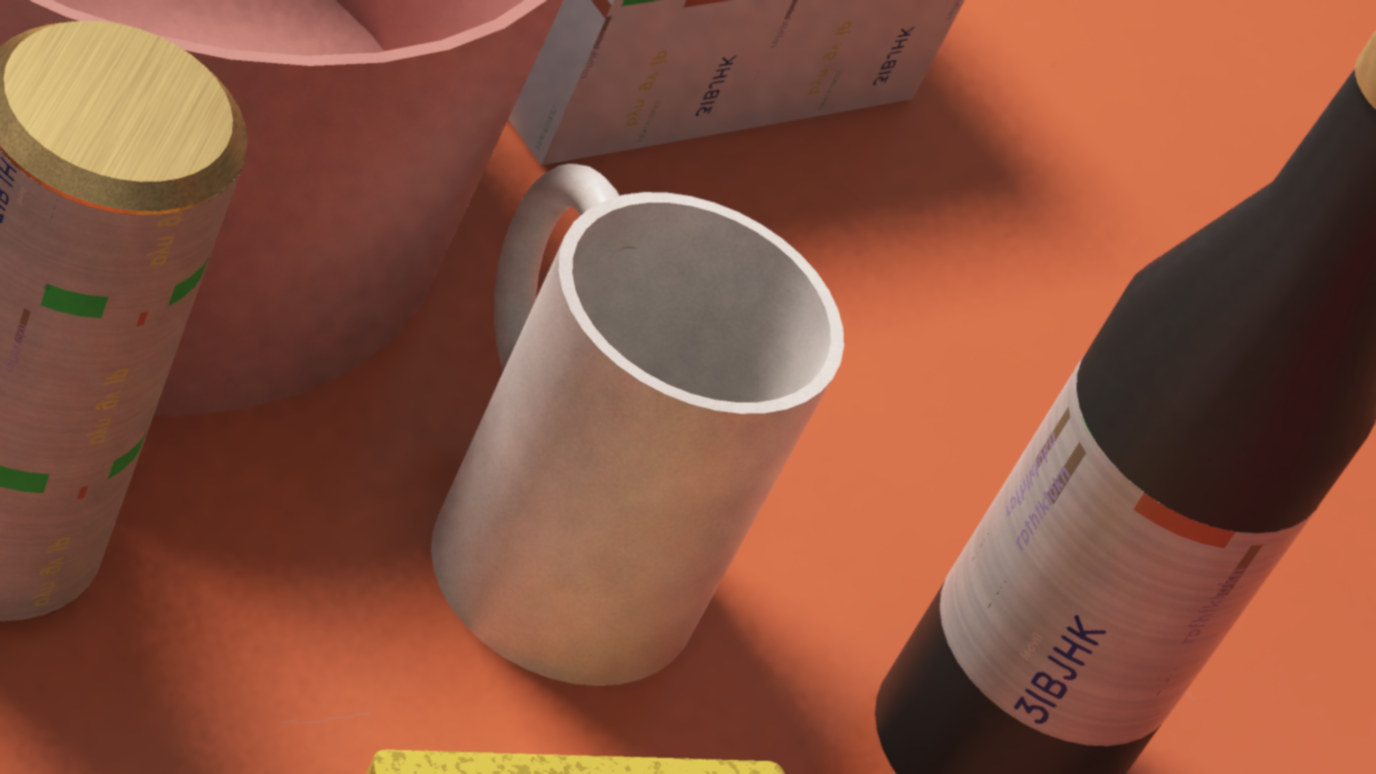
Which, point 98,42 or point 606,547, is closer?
point 98,42

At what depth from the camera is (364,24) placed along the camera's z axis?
35.74 inches

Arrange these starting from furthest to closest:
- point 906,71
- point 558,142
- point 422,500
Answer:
point 906,71 → point 558,142 → point 422,500

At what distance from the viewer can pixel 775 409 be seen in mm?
724

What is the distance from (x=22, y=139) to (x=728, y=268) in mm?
187

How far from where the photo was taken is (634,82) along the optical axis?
89.4 cm

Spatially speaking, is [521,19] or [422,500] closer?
[521,19]

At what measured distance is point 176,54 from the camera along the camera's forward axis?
0.674 metres

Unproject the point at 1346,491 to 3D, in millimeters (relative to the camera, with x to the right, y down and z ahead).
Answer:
(179, 29, 925)

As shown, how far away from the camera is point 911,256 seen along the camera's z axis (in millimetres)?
929

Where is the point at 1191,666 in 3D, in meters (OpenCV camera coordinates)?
(0.112, 0.062, 0.755)

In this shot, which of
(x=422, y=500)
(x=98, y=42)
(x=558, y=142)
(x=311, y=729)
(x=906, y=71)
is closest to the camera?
(x=98, y=42)

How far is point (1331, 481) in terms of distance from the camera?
0.718 metres

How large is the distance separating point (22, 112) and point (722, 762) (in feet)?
0.670

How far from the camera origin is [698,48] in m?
0.898

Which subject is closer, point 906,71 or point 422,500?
point 422,500

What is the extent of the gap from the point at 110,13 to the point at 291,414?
13.6 cm

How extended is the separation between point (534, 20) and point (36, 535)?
0.527ft

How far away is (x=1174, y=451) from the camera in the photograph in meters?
0.706

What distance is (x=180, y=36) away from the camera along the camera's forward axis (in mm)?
880

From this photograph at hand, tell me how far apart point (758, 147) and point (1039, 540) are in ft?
0.753

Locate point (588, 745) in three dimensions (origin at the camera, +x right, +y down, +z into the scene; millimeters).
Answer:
(-23, 81, 768)

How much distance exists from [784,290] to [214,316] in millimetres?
129
